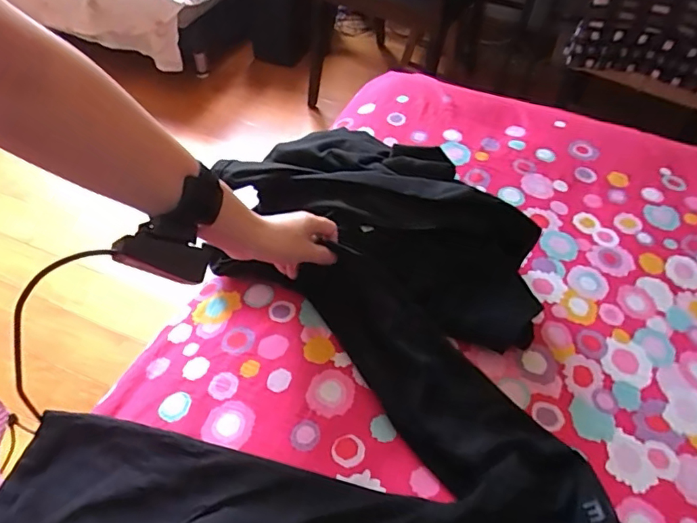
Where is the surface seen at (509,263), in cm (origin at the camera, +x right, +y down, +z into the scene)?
(18.1, 0.3, 56.9)

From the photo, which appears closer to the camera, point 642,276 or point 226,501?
point 226,501

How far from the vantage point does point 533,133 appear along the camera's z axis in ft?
2.742

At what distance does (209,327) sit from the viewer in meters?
0.564

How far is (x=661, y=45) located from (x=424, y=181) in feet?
3.914

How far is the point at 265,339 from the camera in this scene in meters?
0.550

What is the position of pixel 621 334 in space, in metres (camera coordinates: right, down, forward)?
(0.318, 0.085, 0.589)

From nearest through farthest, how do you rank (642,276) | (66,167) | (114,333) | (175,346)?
(66,167), (175,346), (642,276), (114,333)

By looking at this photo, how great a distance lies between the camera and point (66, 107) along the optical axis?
31.8cm

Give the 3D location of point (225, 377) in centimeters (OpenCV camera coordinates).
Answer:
(-12.6, 11.9, 51.8)

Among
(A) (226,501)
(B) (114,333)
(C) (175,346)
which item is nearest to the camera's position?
(A) (226,501)

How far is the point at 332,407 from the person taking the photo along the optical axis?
507 mm

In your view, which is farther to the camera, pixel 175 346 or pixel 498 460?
pixel 175 346

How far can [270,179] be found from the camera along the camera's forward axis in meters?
0.611

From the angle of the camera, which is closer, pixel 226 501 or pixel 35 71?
pixel 35 71

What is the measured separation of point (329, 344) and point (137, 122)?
0.302 metres

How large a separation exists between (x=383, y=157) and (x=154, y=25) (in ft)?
4.669

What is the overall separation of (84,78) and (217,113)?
159.1 cm

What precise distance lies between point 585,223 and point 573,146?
172 millimetres

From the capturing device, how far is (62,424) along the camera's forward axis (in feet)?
1.605

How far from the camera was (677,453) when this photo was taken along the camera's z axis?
50.3 cm

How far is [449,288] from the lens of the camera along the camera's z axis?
558 mm

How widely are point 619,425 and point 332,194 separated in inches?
15.34
